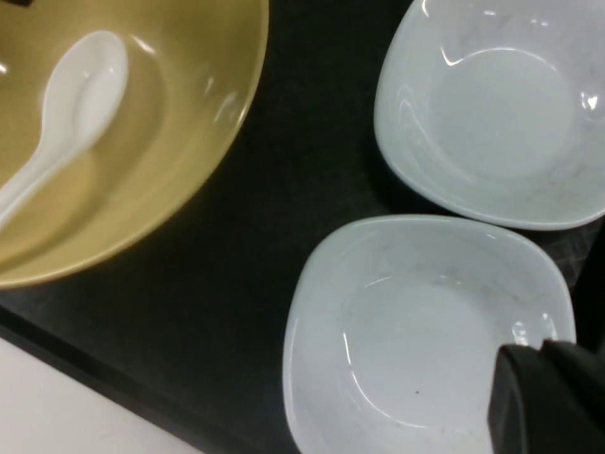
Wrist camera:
the mustard-yellow bowl located at [182, 126]–the black tray located at [289, 188] distance: 6.1cm.
the spot at pixel [549, 380] or the white spoon located at [50, 139] farther away: The white spoon located at [50, 139].
the mustard-yellow bowl located at [182, 126] depth from viewpoint: 27.0cm.
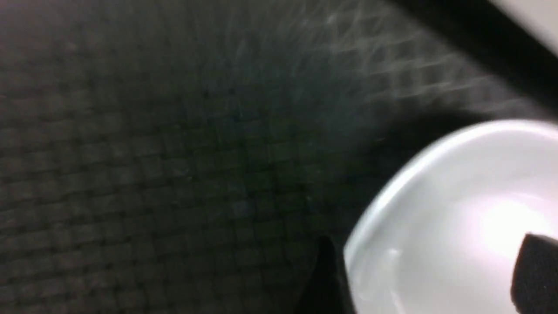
the dish located at [458, 209]–the tray located at [174, 153] distance: 10.7cm.
the tray located at [174, 153] depth from viewpoint: 13.7cm.
